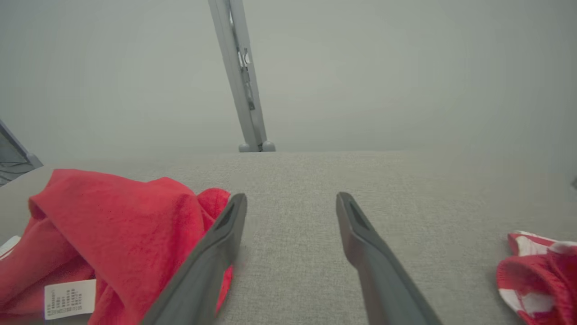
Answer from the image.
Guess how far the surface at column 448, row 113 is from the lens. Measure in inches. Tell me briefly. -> The camera is 22.4 inches from the surface at column 448, row 113.
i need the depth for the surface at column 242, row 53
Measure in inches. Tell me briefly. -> Depth: 22.2 inches.
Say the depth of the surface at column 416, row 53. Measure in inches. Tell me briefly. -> About 19.7 inches.
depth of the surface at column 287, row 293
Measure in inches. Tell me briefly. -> The depth is 7.7 inches.
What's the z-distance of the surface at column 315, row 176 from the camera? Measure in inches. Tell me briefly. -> I'd estimate 13.1 inches.
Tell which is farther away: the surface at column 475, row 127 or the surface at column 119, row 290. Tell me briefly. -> the surface at column 475, row 127
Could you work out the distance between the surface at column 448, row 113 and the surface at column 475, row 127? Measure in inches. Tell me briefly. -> Looks like 3.5 inches.
